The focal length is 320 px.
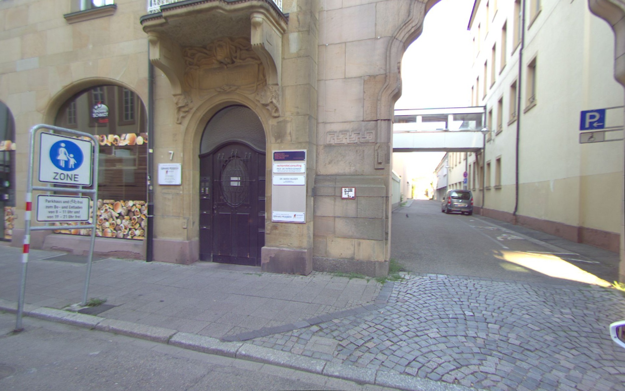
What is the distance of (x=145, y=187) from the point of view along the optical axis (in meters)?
6.14

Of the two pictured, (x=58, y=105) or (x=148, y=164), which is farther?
(x=58, y=105)

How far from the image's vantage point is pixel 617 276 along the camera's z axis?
466 cm

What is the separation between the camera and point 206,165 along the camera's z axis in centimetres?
643

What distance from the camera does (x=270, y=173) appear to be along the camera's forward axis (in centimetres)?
560

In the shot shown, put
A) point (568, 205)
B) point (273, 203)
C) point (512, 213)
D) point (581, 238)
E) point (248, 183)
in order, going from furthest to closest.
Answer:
point (512, 213)
point (568, 205)
point (581, 238)
point (248, 183)
point (273, 203)

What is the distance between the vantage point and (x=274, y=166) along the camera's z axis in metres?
5.55

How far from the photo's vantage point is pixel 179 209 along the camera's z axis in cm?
623

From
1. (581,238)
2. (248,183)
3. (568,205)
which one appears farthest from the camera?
(568,205)

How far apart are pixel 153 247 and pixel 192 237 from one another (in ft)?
2.59

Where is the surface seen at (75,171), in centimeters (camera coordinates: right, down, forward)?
(-313, -34, 419)

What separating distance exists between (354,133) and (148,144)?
13.4 ft

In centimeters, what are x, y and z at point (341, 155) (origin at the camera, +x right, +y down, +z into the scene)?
(47, -71, 556)

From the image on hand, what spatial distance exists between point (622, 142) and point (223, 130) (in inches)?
286

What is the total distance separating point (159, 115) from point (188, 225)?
215cm

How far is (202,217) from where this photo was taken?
643 cm

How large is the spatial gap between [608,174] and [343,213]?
651cm

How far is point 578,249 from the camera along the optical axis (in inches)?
297

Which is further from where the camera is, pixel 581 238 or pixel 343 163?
pixel 581 238

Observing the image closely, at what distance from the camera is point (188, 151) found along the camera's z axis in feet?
20.6

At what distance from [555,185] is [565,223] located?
58.0 inches

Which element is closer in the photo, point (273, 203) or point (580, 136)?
point (273, 203)

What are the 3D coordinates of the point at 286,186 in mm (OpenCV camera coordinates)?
(-484, -179, 5487)
